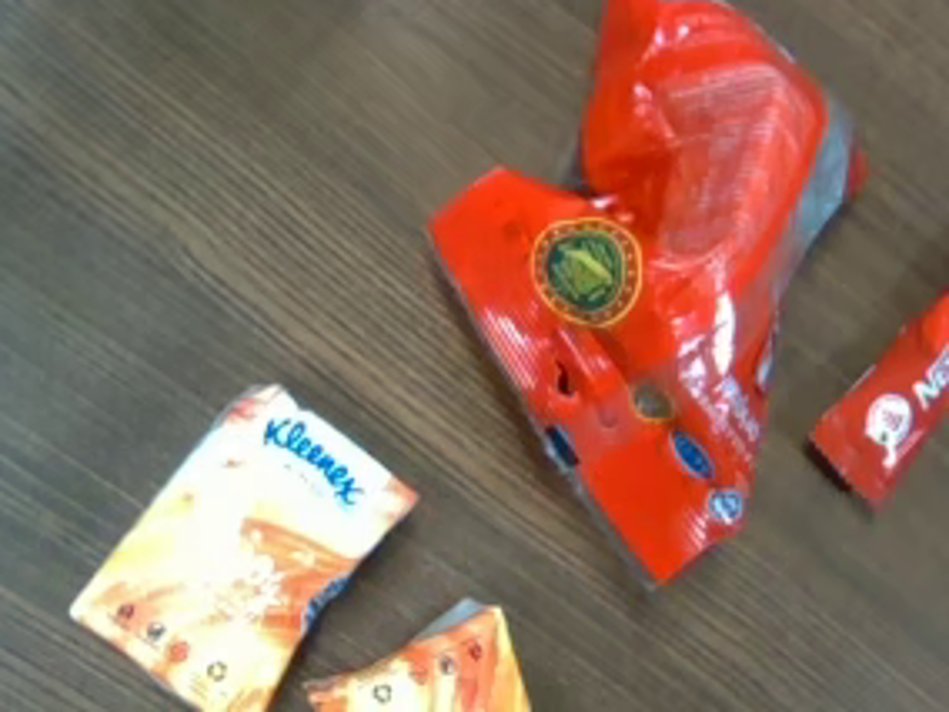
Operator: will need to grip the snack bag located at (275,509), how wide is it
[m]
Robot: The snack bag located at (275,509) is roughly 0.046 m across.
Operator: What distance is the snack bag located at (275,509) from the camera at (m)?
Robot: Seen from the camera, the snack bag located at (275,509) lies at a depth of 0.256 m.
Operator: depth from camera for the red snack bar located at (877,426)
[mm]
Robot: The red snack bar located at (877,426) is at a depth of 323 mm.
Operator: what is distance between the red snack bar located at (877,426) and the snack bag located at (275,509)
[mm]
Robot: The red snack bar located at (877,426) and the snack bag located at (275,509) are 188 mm apart.
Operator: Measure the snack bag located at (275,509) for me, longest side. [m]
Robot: Judging from the image, the snack bag located at (275,509) is about 0.070 m long.
